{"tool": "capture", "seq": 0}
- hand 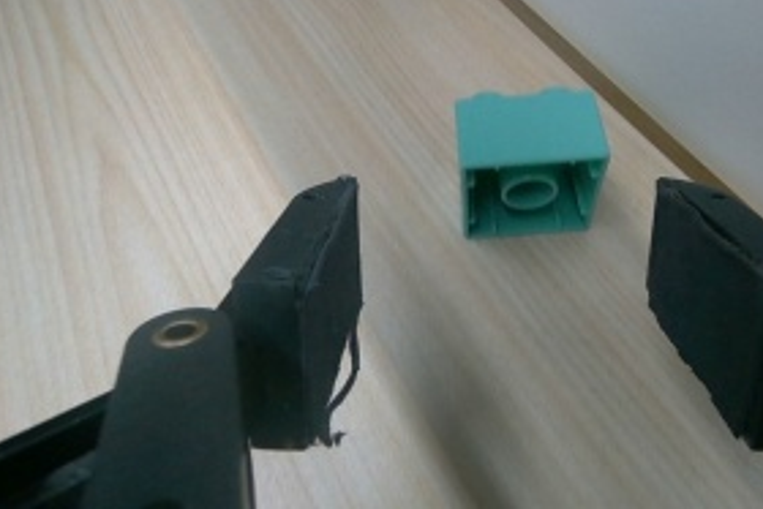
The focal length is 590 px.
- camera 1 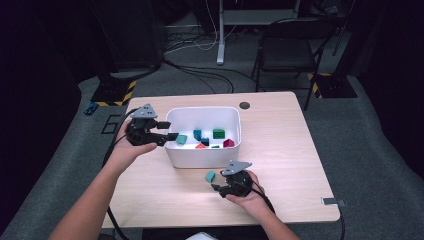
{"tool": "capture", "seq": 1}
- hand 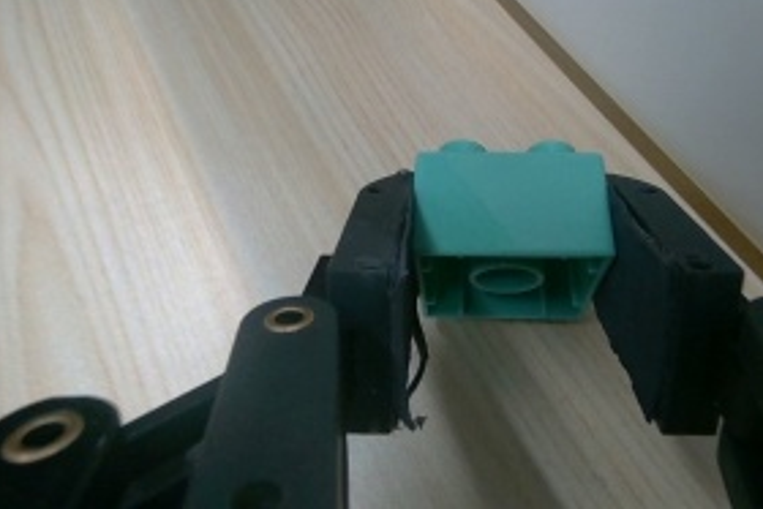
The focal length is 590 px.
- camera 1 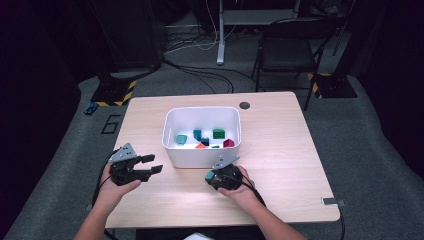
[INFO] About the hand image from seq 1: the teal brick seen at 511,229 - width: 27 millimetres.
